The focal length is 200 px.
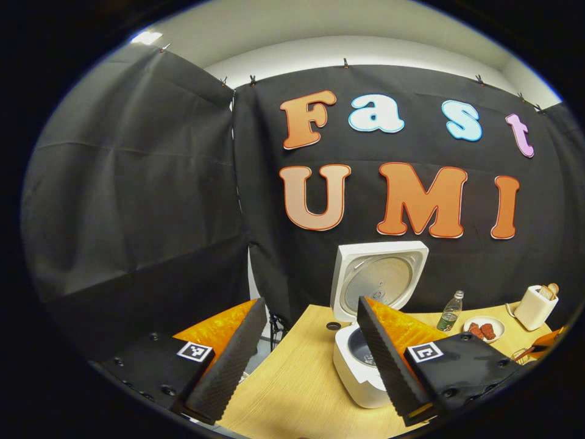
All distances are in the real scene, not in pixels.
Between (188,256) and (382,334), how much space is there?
0.677 m

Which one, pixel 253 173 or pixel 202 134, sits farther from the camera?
pixel 253 173

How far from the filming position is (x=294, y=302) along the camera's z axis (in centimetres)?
101.9

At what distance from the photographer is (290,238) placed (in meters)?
0.909

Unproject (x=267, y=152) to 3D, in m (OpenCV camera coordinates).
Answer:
(-0.130, -0.375, 0.900)

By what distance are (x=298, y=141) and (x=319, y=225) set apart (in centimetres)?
42.8

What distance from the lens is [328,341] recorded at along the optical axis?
54.2 centimetres

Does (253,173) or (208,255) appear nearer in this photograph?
(208,255)

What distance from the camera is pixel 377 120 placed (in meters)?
0.643

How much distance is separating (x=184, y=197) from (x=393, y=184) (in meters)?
0.770

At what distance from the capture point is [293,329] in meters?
0.631

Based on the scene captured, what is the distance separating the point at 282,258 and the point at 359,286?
0.616m

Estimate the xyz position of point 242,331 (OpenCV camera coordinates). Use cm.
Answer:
(-3.1, 7.4, 9.3)

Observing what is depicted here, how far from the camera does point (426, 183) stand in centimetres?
59.4

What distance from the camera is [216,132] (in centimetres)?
80.0

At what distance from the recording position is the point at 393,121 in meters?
0.617

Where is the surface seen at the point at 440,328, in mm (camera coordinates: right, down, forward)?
(473, 413, 399)

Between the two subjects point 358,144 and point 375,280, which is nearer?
point 375,280

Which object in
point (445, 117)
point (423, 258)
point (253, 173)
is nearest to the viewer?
point (423, 258)

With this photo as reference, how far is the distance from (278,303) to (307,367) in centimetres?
62.4

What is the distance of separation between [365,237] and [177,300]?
753 mm

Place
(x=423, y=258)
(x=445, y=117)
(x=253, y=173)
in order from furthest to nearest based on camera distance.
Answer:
(x=253, y=173) > (x=445, y=117) > (x=423, y=258)

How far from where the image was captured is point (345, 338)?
372mm
